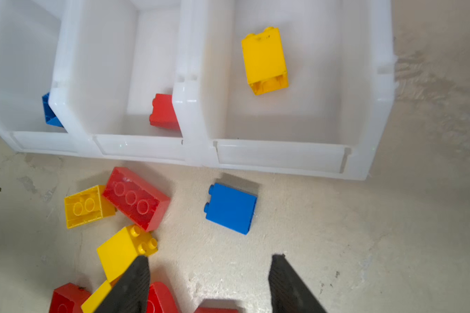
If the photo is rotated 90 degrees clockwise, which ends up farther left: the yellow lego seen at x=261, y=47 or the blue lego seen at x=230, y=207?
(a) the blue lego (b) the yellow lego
(a) the blue lego

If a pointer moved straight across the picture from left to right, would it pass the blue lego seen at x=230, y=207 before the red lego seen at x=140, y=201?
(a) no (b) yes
(a) no

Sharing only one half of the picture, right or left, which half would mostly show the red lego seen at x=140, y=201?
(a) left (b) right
(a) left

